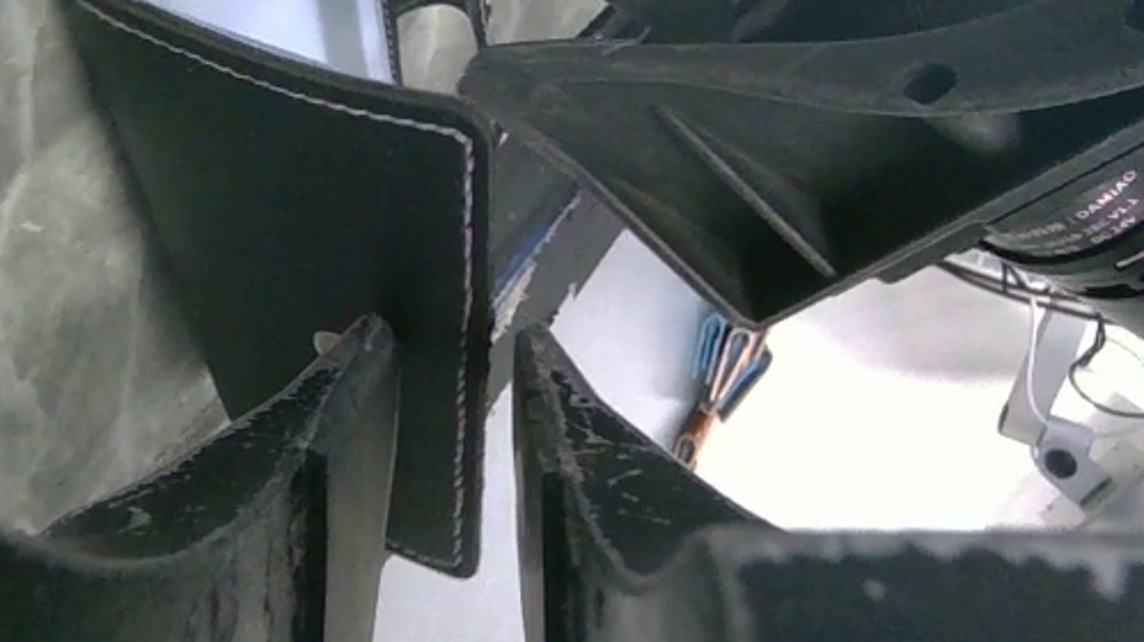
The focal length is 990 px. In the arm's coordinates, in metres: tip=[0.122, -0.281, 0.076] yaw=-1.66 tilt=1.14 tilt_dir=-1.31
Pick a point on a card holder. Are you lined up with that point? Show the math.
Card holder: at (310, 170)
Going straight down, the gripper lands at: (312, 286)
Gap right in the image ≈ -0.002 m
Gap up in the image ≈ 0.023 m
Image right, in the arm's axes = (cos(yaw), sin(yaw)) = (cos(-1.66), sin(-1.66)) = (-0.089, -0.996)
Image up, in the arm's axes = (-sin(yaw), cos(yaw)) = (0.996, -0.089)
Move = gap right × image right + gap up × image up = -0.002 × (-0.089, -0.996) + 0.023 × (0.996, -0.089) = (0.023, 0.000) m
New position = tip + move = (0.122, -0.281) + (0.023, 0.000) = (0.145, -0.281) m
Distance to move = √(0.023² + 0.000²) = 0.023 m
Lined up (within 0.02 m)? 0.023 ≥ 0.02, so no
